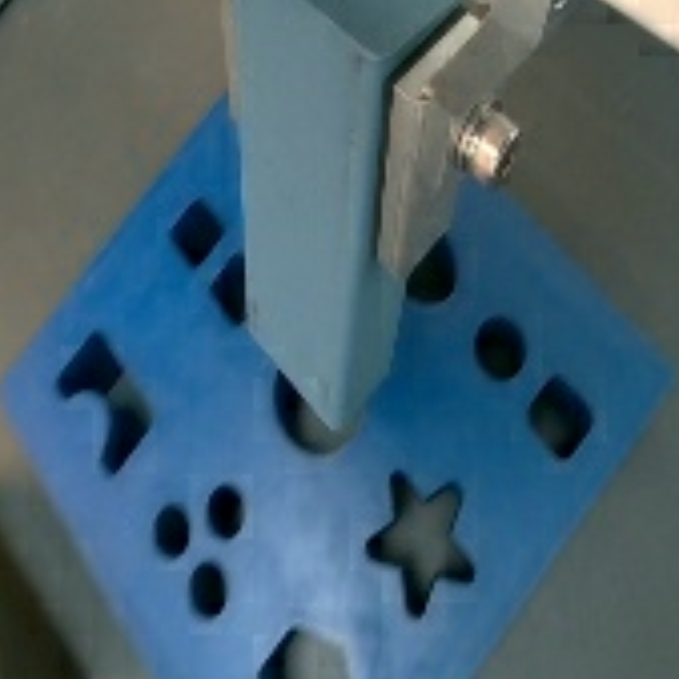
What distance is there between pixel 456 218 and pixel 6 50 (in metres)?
0.325

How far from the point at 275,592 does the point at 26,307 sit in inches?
8.42

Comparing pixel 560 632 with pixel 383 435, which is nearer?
pixel 383 435

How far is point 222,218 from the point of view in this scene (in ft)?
1.027

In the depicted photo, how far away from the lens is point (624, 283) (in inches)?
13.06

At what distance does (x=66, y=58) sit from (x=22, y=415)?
7.73 inches

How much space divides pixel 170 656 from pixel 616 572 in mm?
209

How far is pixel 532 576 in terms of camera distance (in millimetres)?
268

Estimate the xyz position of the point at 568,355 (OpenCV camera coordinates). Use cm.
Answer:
(10.0, 0.5, 28.0)

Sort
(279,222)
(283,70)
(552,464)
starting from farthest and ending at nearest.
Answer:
(552,464)
(279,222)
(283,70)

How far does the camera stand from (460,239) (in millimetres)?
296

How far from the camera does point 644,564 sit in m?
0.309

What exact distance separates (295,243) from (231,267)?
0.545ft

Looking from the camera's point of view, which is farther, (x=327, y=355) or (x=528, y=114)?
(x=528, y=114)

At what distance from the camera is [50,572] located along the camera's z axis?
0.345 meters

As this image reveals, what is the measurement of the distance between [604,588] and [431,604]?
9.5 cm

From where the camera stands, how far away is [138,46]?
0.397m

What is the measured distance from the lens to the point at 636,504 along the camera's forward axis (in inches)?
12.35

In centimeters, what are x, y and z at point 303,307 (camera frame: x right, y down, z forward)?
(-1.0, -0.7, 16.5)

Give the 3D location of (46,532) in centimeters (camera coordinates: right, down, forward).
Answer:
(-16.5, 8.1, 34.9)

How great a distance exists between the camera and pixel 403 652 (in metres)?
0.269

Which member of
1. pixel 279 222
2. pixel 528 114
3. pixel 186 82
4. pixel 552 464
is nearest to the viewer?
pixel 279 222
